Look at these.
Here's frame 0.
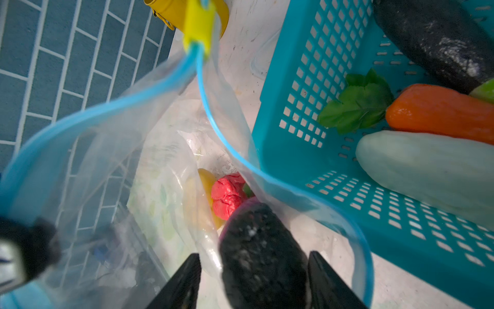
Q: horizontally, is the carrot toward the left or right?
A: right
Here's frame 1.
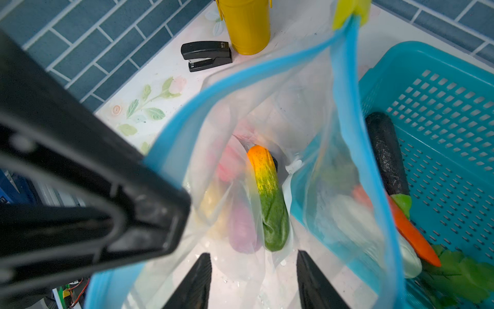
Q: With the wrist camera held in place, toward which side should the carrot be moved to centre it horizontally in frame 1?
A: left
